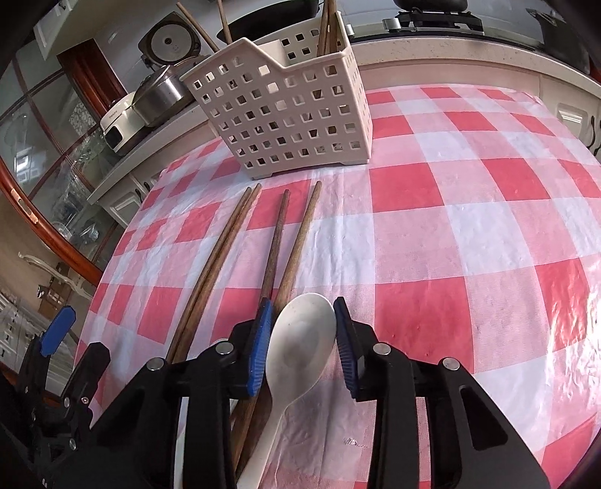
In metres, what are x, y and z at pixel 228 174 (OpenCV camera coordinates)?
(-0.104, -0.104, 0.305)

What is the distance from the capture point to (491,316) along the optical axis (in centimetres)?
9.3

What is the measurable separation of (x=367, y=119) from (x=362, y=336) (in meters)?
0.209

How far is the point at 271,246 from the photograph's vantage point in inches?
7.21

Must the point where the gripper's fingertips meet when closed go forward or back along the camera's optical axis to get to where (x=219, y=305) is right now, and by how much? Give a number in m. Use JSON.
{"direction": "forward", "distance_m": 0.039}

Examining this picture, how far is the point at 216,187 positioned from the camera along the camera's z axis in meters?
0.296

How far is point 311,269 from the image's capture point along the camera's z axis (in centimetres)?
15.8

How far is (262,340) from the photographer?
0.091 m

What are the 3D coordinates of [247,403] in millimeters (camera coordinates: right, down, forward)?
(-31, 88, 109)

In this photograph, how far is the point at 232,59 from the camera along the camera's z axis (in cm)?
13.7

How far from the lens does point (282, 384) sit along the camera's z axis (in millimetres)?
111

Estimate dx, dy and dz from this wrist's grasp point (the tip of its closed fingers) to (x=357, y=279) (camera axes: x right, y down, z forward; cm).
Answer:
(3.3, -1.7, 1.1)

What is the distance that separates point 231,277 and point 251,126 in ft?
0.465

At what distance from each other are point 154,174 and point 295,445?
736 mm

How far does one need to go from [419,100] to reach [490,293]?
29.9cm

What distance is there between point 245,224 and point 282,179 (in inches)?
2.51

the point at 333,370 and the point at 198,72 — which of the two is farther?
the point at 198,72

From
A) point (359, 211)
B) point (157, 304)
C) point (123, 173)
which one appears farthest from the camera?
point (123, 173)

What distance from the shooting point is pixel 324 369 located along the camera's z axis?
0.369 ft

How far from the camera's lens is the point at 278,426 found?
0.330ft

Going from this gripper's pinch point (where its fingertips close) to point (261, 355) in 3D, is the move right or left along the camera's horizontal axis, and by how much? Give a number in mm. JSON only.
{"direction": "left", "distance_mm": 17}

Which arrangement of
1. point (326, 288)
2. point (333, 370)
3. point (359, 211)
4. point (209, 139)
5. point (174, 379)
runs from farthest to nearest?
point (209, 139) → point (359, 211) → point (326, 288) → point (333, 370) → point (174, 379)

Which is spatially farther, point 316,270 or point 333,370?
point 316,270

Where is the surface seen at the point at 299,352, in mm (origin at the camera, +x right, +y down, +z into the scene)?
(-1, 56, 117)

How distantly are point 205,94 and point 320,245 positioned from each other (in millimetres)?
180

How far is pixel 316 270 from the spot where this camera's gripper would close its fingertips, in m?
0.036
